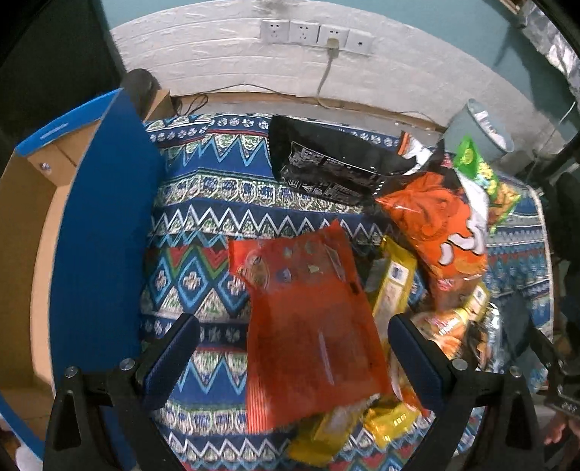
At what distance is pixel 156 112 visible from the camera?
2.005ft

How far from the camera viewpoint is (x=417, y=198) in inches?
6.15

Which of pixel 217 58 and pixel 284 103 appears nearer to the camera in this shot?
pixel 217 58

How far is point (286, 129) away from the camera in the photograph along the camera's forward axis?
0.14 metres

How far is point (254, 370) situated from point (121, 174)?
0.18 m

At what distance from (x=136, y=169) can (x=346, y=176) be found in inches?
6.98

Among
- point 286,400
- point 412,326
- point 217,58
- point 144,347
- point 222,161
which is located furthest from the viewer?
point 217,58

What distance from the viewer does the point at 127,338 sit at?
0.14 meters

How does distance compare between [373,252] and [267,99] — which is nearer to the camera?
[373,252]

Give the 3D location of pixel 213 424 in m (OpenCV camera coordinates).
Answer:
(-0.064, 0.155, 0.137)

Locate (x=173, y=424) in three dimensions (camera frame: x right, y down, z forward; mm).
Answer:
(-102, 161, 131)

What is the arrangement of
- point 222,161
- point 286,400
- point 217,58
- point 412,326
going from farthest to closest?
point 217,58 → point 222,161 → point 286,400 → point 412,326

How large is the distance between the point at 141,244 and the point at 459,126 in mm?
901

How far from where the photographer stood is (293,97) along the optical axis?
0.74m

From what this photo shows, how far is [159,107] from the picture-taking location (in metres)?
0.61

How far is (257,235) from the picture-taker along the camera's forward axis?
202 millimetres

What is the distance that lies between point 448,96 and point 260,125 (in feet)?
2.80

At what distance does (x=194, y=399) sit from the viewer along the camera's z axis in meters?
0.14

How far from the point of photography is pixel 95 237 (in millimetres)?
115

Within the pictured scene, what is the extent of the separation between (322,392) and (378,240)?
156 mm

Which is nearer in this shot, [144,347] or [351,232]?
[144,347]

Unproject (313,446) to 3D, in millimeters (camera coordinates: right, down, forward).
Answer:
(18, 168, 127)

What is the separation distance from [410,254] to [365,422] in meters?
0.17
